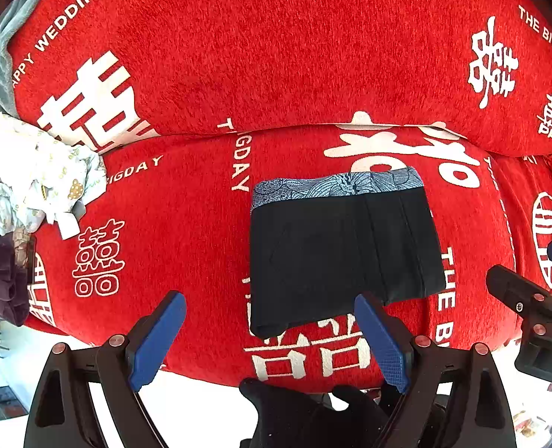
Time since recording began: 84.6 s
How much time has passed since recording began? 84.6 s
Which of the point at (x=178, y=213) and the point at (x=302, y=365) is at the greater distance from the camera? Looks like the point at (x=178, y=213).
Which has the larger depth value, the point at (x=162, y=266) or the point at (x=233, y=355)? It would be the point at (x=162, y=266).
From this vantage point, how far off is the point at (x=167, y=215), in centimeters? Its depth is about 43.2 centimeters.
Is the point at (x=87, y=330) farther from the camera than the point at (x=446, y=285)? yes
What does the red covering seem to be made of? It seems to be made of a soft, textured fabric.
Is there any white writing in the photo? Yes, there is.
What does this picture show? A dark garment with a patterned waistband lies on a red cloth printed with white Chinese characters and English words, with black and blue gripper parts at the edges.
